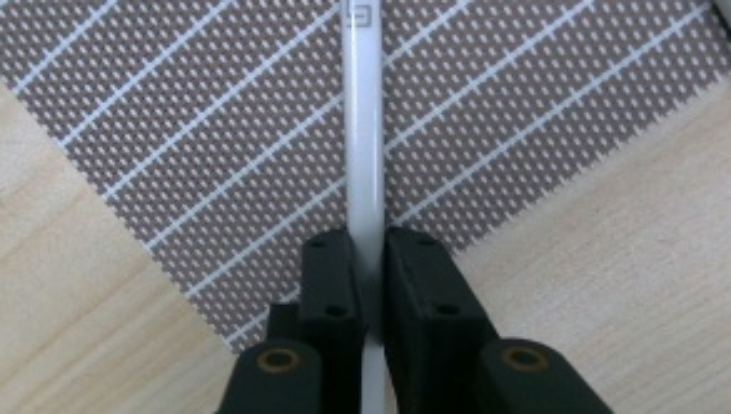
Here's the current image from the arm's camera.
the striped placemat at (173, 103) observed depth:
10.0 cm
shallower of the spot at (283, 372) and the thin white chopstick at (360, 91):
the spot at (283, 372)
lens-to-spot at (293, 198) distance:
10.5 cm
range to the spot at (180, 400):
11.3 cm
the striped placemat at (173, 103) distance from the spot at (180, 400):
6.3 cm
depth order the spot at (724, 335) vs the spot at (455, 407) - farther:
the spot at (724, 335)
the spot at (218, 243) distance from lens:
10.6 cm
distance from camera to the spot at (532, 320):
11.1 cm
